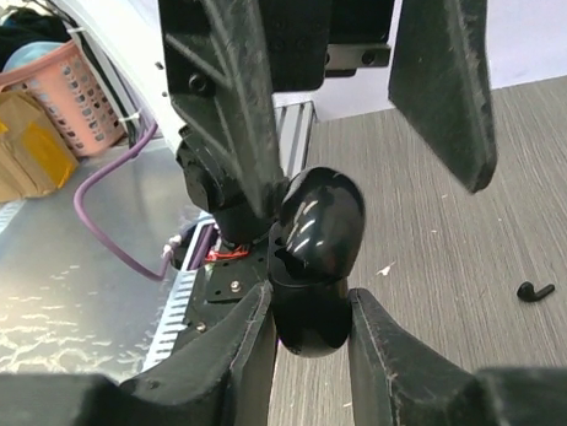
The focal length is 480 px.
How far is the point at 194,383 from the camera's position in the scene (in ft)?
0.25

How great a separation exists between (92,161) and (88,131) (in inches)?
1.98

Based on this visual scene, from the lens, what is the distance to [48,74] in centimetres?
75.8

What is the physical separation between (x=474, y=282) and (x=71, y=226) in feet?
1.79

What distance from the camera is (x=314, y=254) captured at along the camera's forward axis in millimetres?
112

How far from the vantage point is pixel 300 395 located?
0.38m

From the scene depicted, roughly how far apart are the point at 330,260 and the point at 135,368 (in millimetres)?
398

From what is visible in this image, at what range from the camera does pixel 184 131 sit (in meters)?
0.45

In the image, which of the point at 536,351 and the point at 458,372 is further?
the point at 536,351

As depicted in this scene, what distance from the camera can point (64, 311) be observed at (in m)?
0.56

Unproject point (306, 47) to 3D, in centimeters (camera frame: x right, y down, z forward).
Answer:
(0.9, -6.2, 18.3)

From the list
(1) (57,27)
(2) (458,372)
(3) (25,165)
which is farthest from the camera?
(1) (57,27)

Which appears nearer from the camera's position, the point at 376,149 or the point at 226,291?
the point at 226,291

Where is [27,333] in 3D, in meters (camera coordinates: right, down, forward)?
(-0.281, 0.133, 0.543)

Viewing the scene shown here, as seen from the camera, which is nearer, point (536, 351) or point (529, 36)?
point (536, 351)

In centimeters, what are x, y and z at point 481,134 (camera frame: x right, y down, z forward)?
(5.7, -2.2, 13.5)

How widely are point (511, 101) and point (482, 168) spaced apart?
56.2 cm

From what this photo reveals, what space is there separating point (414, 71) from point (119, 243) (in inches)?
21.12

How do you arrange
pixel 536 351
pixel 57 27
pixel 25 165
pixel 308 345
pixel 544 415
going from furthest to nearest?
pixel 57 27 > pixel 25 165 > pixel 536 351 > pixel 308 345 > pixel 544 415

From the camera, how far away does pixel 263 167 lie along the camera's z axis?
0.12m

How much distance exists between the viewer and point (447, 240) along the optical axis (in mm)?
466

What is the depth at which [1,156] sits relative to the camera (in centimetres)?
74.7
